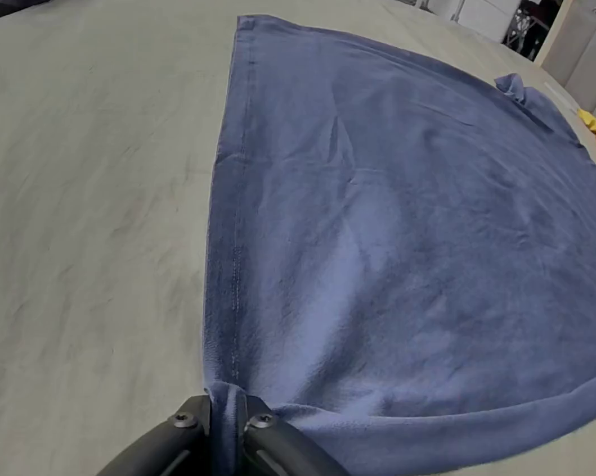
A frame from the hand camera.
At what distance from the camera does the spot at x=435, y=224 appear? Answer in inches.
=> 9.1 inches
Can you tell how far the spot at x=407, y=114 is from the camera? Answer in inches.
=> 11.7 inches
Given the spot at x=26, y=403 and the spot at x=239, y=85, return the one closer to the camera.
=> the spot at x=26, y=403
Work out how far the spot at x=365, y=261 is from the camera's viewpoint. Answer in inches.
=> 7.6 inches
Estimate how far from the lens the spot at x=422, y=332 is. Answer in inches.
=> 7.1 inches
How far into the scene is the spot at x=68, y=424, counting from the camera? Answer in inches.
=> 3.8 inches
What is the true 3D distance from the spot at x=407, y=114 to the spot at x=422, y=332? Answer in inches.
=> 8.4 inches
